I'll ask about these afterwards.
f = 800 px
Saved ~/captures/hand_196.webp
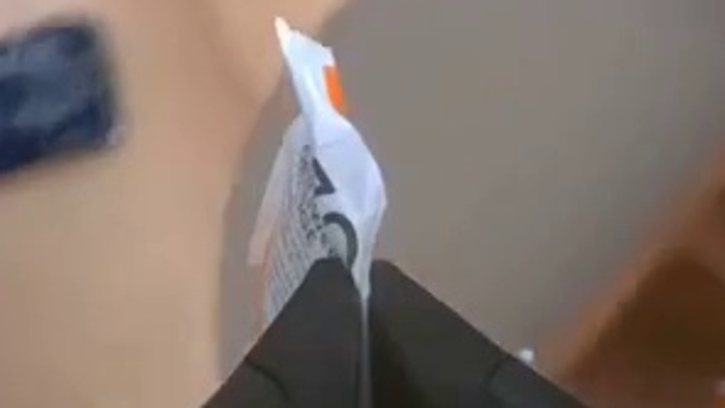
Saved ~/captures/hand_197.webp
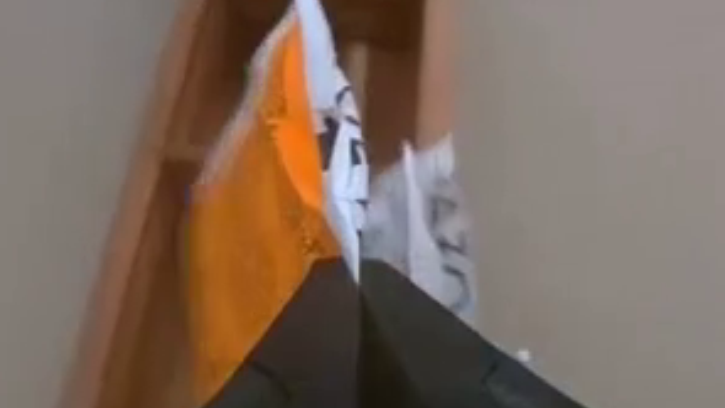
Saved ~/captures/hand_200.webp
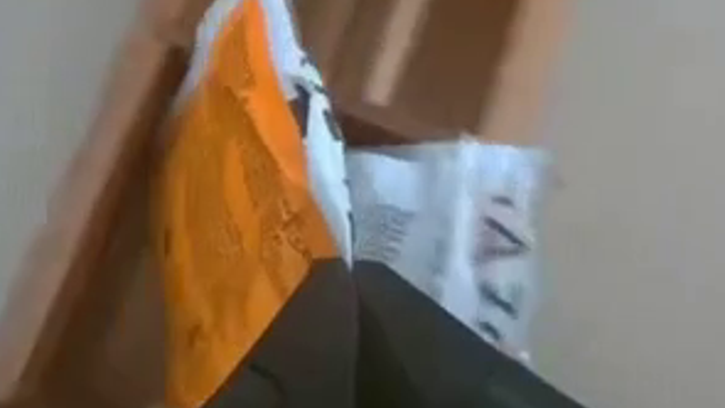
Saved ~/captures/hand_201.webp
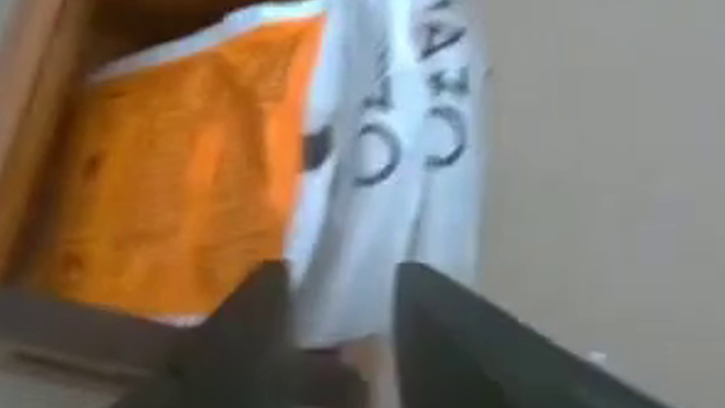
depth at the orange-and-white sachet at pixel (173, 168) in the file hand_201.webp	136 mm
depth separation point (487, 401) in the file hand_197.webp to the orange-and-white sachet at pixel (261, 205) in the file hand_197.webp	60 mm
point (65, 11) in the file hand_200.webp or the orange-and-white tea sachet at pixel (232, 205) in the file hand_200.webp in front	the orange-and-white tea sachet at pixel (232, 205) in the file hand_200.webp
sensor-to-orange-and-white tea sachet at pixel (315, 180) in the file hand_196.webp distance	119 mm
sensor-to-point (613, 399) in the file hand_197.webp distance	229 mm
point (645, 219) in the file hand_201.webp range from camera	217 mm
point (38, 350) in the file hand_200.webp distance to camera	141 mm
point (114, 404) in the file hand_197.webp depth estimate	176 mm
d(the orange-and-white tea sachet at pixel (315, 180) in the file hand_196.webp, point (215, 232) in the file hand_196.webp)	155 mm
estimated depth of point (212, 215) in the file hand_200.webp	137 mm
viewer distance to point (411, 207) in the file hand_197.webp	165 mm
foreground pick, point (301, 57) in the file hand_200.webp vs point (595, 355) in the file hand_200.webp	point (301, 57) in the file hand_200.webp
